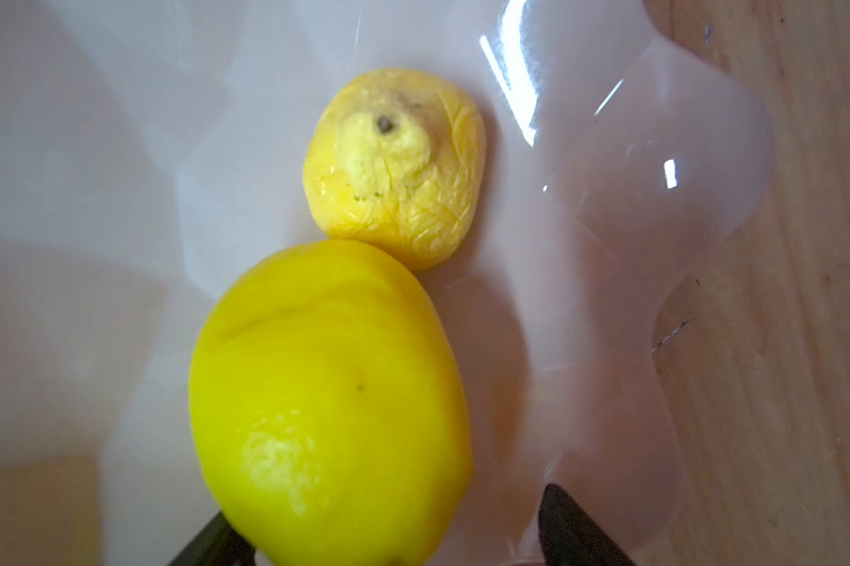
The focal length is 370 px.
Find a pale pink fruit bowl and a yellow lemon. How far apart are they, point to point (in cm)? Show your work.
Pale pink fruit bowl: pixel (102, 115), depth ~ 11.7 cm
Yellow lemon: pixel (395, 158), depth ~ 10.2 cm
Offset across the image ~ 9.5 cm
Depth offset = 11.7 - 10.2 = 1.5 cm
Straight-line distance = sqrt(offset across the image**2 + depth offset**2) = sqrt(9.5**2 + 1.5**2) = 9.6 cm
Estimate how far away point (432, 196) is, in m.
0.108
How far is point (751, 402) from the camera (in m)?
0.191
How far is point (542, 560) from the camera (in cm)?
17.1
